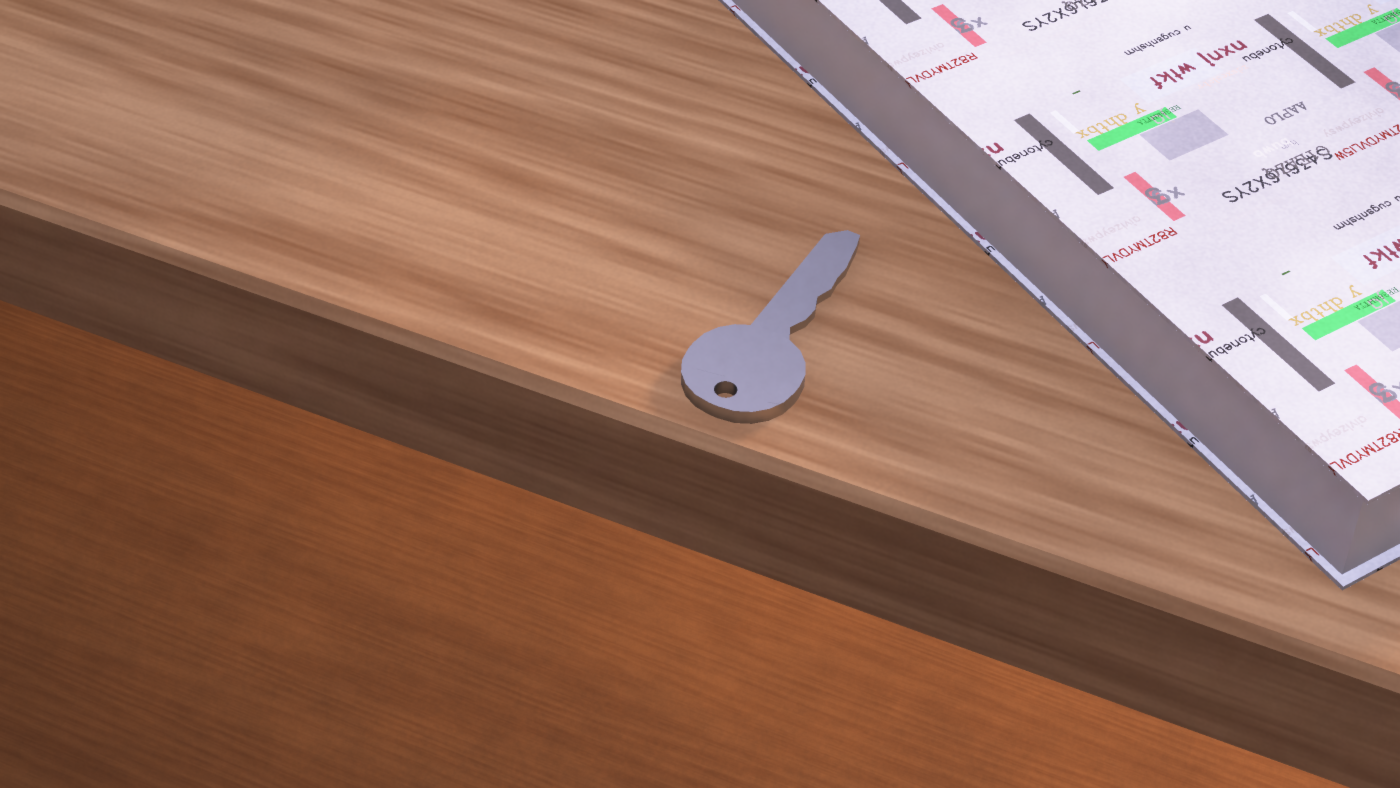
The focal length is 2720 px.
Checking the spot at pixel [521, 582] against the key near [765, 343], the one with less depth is the key near [765, 343].
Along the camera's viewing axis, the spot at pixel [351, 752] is 54 inches out.
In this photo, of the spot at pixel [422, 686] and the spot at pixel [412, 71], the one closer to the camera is the spot at pixel [412, 71].
